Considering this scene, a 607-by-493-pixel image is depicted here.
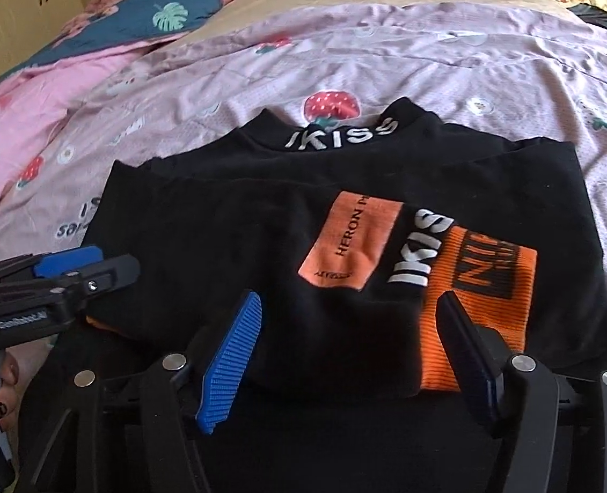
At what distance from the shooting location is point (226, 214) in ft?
0.712

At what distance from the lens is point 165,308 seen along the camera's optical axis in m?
0.180

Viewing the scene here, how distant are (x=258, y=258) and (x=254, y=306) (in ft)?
0.247

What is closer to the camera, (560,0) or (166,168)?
(166,168)

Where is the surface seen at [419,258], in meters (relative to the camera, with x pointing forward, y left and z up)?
(0.165, -0.061, -0.007)

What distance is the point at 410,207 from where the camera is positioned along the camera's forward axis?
0.609 feet

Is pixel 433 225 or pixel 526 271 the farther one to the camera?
pixel 433 225

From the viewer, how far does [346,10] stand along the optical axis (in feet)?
1.448

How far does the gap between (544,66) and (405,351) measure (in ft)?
1.272

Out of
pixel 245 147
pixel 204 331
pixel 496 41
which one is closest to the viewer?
pixel 204 331

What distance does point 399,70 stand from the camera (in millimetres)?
332

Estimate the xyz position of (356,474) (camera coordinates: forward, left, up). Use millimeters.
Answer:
(120, -19, -103)

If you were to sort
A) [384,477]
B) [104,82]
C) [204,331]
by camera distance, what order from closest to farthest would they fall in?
[204,331], [384,477], [104,82]

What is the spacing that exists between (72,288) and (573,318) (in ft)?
0.845

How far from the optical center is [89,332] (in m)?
0.205

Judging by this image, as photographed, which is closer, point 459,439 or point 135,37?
point 459,439

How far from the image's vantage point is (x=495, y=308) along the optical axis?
136 mm

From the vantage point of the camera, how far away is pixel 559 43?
0.308 meters

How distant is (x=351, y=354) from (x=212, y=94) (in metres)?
0.379

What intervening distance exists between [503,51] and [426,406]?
0.430 meters

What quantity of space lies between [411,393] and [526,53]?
1.444 ft

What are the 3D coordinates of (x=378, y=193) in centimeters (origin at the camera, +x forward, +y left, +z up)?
(20.9, -4.8, 3.4)

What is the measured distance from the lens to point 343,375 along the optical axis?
14.1 cm
